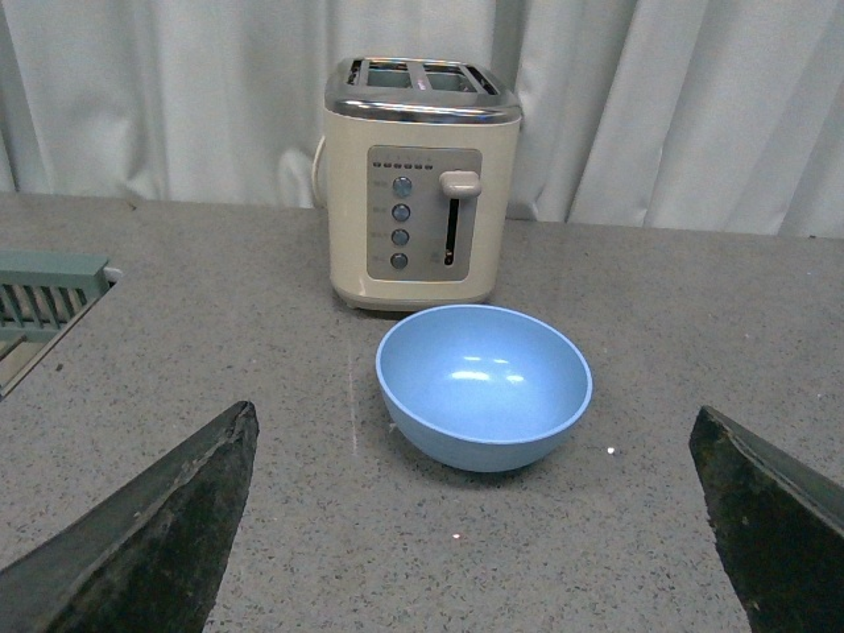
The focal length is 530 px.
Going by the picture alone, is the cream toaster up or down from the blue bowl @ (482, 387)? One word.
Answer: up
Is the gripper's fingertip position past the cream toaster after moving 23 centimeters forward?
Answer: nope
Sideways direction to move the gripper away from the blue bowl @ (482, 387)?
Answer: left
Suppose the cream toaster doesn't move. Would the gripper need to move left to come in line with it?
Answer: yep
